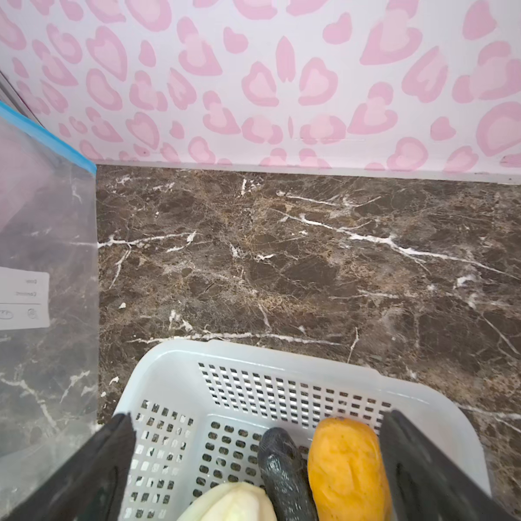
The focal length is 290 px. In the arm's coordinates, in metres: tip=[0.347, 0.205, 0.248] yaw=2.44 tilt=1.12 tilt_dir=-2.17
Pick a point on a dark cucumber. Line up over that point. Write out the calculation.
Dark cucumber: pixel (281, 463)
Spot straight below the gripper: (298, 468)
Error right in the image ≈ -0.014 m
Error up in the image ≈ 0.003 m
Image right, in the arm's axes = (cos(yaw), sin(yaw)) = (cos(2.44), sin(2.44)) = (-0.764, 0.645)
Image up, in the arm's axes = (-sin(yaw), cos(yaw)) = (-0.645, -0.764)
Move = error right × image right + error up × image up = -0.014 × (-0.764, 0.645) + 0.003 × (-0.645, -0.764) = (0.009, -0.011) m
New position = tip + move = (0.347, 0.205) + (0.009, -0.011) = (0.356, 0.194) m
Length of the move = √(0.009² + (-0.011)²) = 0.014 m
Lined up before moving (within 0.02 m)? 0.014 < 0.02, so yes
